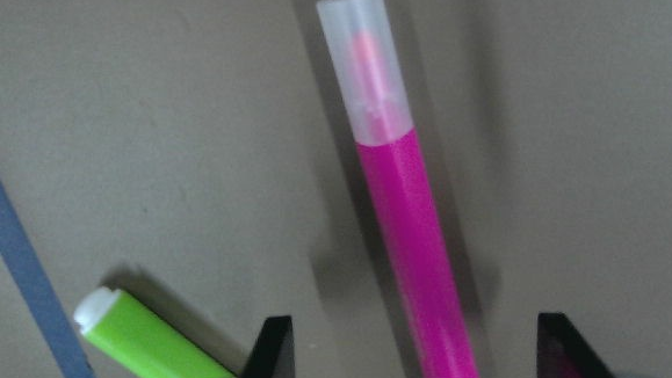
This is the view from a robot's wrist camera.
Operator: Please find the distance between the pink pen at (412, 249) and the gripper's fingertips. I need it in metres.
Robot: 0.03 metres
